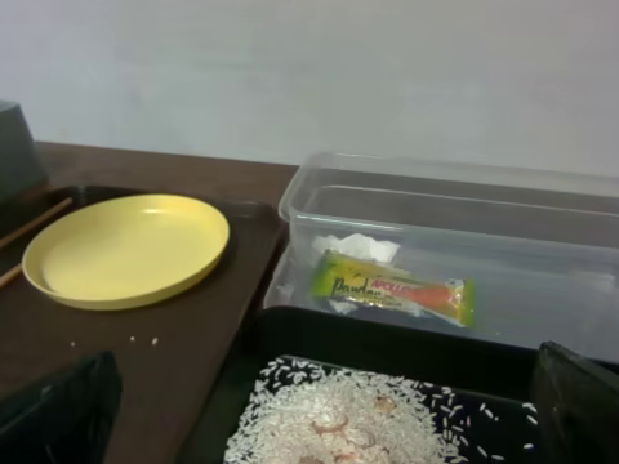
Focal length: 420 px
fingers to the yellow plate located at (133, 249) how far 37 cm in a straight line.
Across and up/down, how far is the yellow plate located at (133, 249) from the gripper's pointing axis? Go 19 cm to the left and 12 cm down.
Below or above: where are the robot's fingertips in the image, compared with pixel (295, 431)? The robot's fingertips appear above pixel (295, 431) in the image.
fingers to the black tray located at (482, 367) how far 22 cm in a straight line.
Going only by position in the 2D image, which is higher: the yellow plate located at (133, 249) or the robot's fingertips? In the 2D image, the yellow plate located at (133, 249) appears higher than the robot's fingertips.
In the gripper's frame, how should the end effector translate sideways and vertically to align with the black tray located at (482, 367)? The sideways and vertical offset from the gripper's axis to the black tray located at (482, 367) is 11 cm to the right and 13 cm down.
